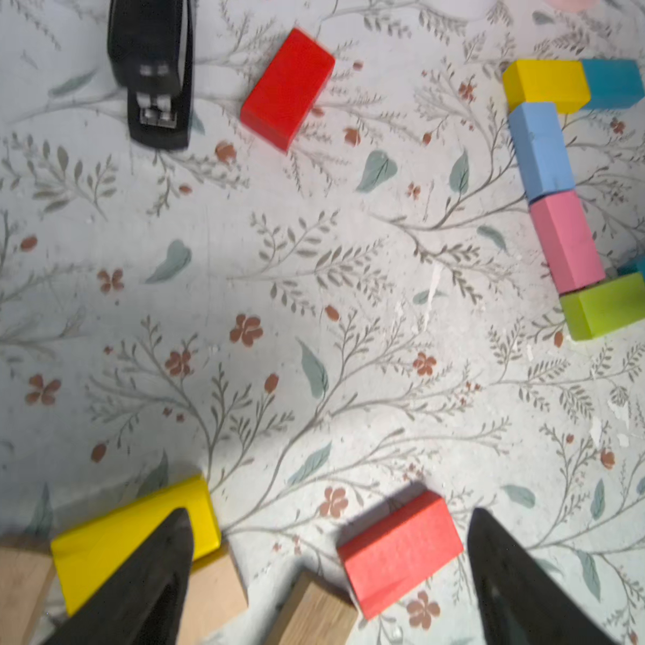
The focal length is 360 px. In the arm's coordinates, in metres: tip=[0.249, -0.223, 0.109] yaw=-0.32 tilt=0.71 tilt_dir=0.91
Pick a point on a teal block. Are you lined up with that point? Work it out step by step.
Teal block: pixel (614, 77)
Going straight down, the gripper lands at: (276, 464)
Error right in the picture ≈ 0.246 m
Error up in the picture ≈ 0.254 m
Picture right, in the arm's axes = (cos(yaw), sin(yaw)) = (cos(-0.32), sin(-0.32)) = (0.949, -0.315)
Picture up, in the arm's axes = (-sin(yaw), cos(yaw)) = (0.315, 0.949)
Move = error right × picture right + error up × picture up = 0.246 × (0.949, -0.315) + 0.254 × (0.315, 0.949) = (0.313, 0.164) m
New position = tip + move = (0.249, -0.223) + (0.313, 0.164) = (0.562, -0.059) m
Distance to move = √(0.313² + 0.164²) = 0.353 m
Lined up (within 0.02 m)? 0.353 ≥ 0.02, so no
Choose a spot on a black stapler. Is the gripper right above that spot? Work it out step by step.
Black stapler: pixel (151, 25)
Going straight down, the gripper lands at: (276, 464)
Error right in the picture ≈ -0.065 m
Error up in the picture ≈ 0.175 m
Picture right, in the arm's axes = (cos(yaw), sin(yaw)) = (cos(-0.32), sin(-0.32)) = (0.949, -0.315)
Picture up, in the arm's axes = (-sin(yaw), cos(yaw)) = (0.315, 0.949)
Move = error right × picture right + error up × picture up = -0.065 × (0.949, -0.315) + 0.175 × (0.315, 0.949) = (-0.007, 0.187) m
New position = tip + move = (0.249, -0.223) + (-0.007, 0.187) = (0.242, -0.036) m
Distance to move = √((-0.007)² + 0.187²) = 0.187 m
Lined up (within 0.02 m)? 0.187 ≥ 0.02, so no
